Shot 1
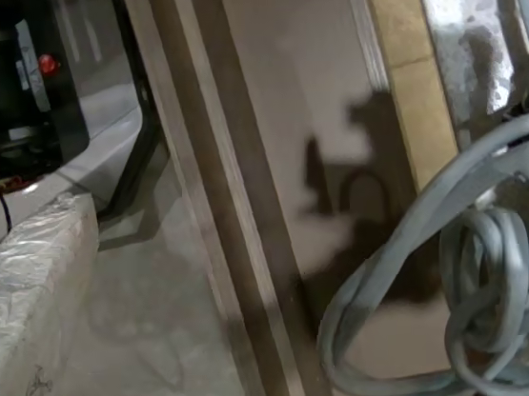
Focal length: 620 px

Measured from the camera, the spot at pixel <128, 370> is 111.9 cm away.
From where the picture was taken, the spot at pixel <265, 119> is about 77.9 cm away.
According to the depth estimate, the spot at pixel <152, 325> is 109.6 cm from the camera.
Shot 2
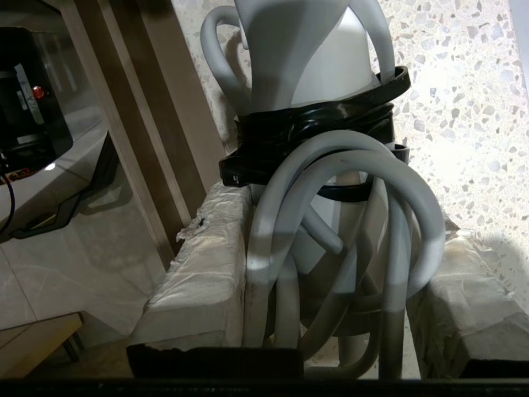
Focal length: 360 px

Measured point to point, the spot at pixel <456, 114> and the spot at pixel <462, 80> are 1.4 cm apart.
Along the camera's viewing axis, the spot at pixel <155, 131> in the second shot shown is 62.3 cm out.
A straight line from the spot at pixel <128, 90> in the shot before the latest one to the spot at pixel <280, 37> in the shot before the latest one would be 21.3 cm long.
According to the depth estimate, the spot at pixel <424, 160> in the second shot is 15.0 cm from the camera.
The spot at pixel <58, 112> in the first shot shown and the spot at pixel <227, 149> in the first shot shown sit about 31.1 cm from each other.
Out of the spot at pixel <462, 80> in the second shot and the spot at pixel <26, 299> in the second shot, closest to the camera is the spot at pixel <462, 80> in the second shot.
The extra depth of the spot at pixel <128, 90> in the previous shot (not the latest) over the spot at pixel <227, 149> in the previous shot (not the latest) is 15.2 cm.
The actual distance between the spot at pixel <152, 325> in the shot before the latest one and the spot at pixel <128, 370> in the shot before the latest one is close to 10.6 cm.
